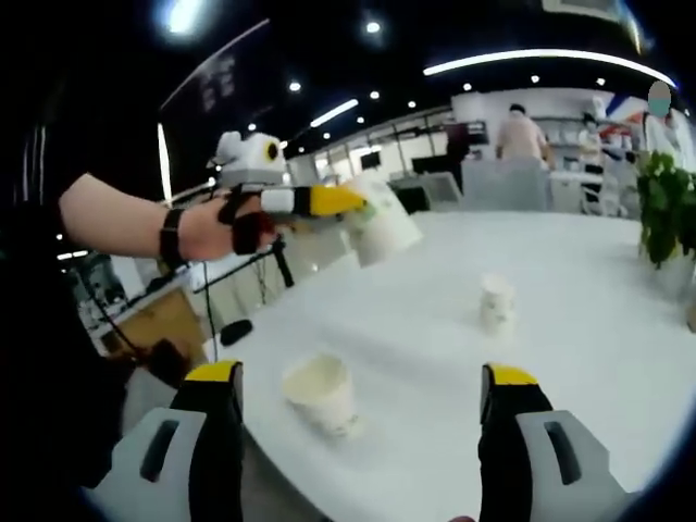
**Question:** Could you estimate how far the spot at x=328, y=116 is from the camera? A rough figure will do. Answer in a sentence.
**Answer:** The z-distance from the camera to the spot at x=328, y=116 is 405cm.

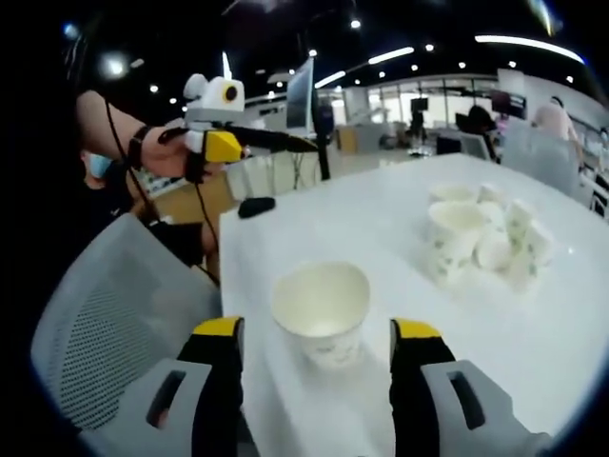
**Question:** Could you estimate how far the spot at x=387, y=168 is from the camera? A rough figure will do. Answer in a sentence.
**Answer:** The z-distance from the camera to the spot at x=387, y=168 is 67cm.

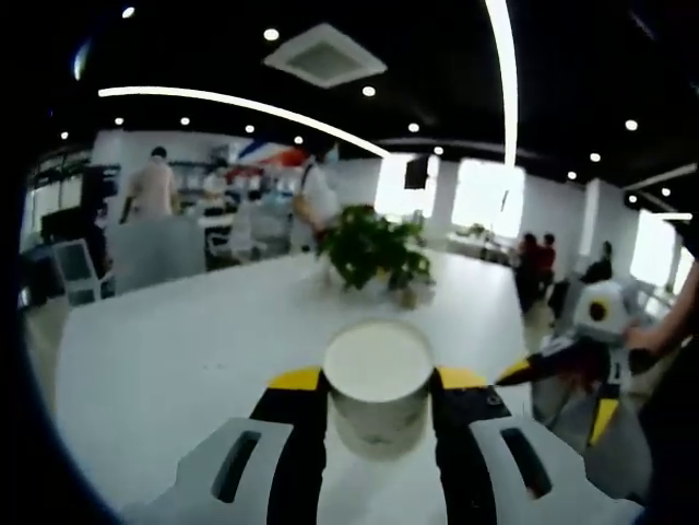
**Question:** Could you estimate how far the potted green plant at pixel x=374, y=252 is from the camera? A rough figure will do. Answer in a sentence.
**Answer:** The z-distance from the camera to the potted green plant at pixel x=374, y=252 is 69cm.

